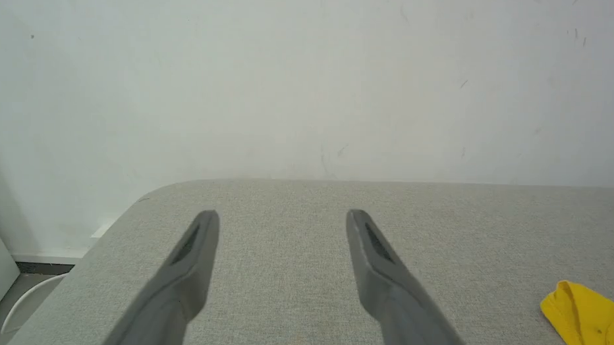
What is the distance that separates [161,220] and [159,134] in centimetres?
28.0

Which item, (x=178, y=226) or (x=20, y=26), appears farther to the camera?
(x=20, y=26)

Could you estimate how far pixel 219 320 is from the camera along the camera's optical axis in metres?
0.261

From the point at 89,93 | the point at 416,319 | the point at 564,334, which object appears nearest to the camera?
the point at 416,319

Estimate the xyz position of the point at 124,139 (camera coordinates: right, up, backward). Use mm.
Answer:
(-367, 67, -635)

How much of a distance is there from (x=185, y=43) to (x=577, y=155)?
2.441ft

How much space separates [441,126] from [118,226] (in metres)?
0.547

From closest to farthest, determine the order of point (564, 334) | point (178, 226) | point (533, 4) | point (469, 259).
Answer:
point (564, 334) < point (469, 259) < point (178, 226) < point (533, 4)

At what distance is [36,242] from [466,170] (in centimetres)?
103.7

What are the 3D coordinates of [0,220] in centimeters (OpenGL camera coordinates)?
(-77.3, -12.3, -76.7)

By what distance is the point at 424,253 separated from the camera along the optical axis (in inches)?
12.85

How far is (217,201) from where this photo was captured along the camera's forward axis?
444 mm

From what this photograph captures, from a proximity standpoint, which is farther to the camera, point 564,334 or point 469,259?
point 469,259

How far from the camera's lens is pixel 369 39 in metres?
0.528

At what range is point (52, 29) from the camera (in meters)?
0.529

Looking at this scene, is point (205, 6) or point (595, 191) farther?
point (205, 6)

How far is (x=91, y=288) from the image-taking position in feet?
1.010

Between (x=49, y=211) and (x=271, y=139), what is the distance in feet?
1.906

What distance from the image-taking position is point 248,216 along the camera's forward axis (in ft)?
1.314

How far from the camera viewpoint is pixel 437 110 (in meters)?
0.585

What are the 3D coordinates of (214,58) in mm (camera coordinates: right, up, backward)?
(-160, 197, -553)

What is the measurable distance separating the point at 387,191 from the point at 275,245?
0.185m

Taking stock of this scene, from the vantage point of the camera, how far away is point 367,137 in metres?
0.617
